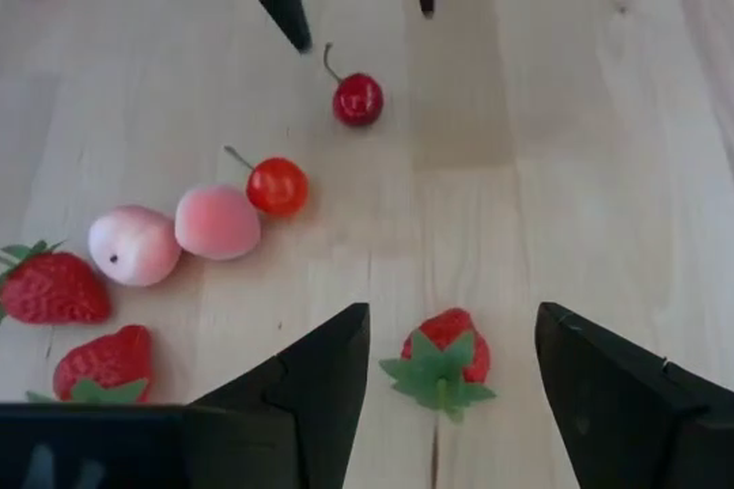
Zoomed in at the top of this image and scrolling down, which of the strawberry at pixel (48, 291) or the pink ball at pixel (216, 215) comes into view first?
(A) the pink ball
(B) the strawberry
(A)
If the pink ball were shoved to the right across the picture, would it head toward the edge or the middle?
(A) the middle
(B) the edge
(A)
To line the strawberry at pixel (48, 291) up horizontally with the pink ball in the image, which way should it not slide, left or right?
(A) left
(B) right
(A)
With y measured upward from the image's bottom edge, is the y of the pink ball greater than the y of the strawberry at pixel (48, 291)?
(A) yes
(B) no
(A)
